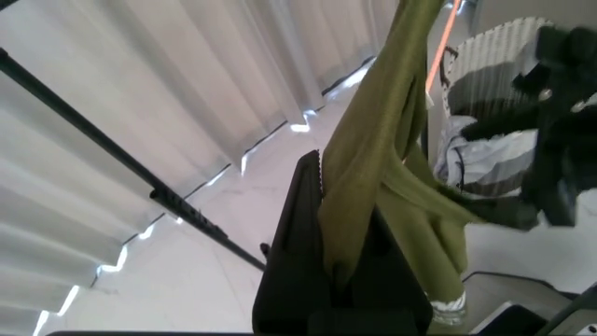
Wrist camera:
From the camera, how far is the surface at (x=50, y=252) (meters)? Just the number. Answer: 1.333
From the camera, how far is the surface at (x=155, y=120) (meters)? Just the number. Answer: 1.283
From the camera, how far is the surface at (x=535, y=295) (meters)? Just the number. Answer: 0.708
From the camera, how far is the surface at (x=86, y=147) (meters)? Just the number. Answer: 1.172
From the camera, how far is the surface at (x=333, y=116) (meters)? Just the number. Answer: 1.614
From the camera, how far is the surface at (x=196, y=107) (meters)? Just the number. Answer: 1.337
